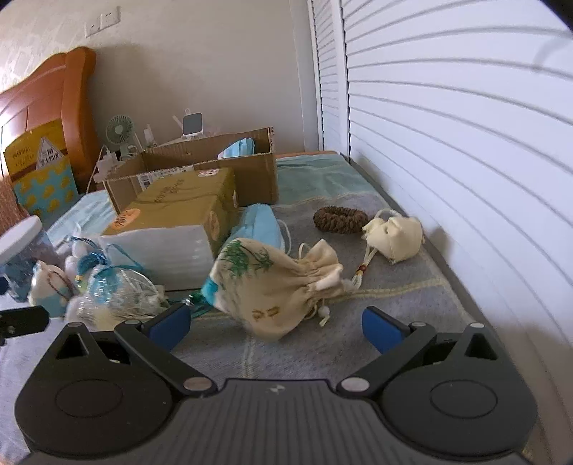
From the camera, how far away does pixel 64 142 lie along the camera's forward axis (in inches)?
26.03

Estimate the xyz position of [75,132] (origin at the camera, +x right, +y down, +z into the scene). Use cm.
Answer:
(-71.4, -39.9, 67.5)

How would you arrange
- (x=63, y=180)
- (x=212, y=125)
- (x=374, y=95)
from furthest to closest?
(x=212, y=125), (x=63, y=180), (x=374, y=95)

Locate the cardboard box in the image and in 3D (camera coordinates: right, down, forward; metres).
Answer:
(201, 175), at (-0.077, -0.070, 0.254)

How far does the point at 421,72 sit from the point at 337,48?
0.923 ft

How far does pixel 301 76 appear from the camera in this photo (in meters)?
0.82

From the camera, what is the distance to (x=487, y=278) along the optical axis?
0.490ft

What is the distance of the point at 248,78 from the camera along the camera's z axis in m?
0.83

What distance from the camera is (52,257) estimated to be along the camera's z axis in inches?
9.98

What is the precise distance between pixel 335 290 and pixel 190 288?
4.40 inches

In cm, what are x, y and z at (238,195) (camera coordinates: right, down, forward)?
(-4.6, -5.7, 30.3)

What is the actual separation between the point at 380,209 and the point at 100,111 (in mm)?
1129

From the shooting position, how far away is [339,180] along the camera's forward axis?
346 mm

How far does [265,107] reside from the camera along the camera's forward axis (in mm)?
898

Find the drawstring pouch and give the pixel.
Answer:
(272, 286)

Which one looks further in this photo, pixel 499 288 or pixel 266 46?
pixel 266 46

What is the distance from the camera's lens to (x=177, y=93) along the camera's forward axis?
837 millimetres

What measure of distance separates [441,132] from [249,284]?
201mm
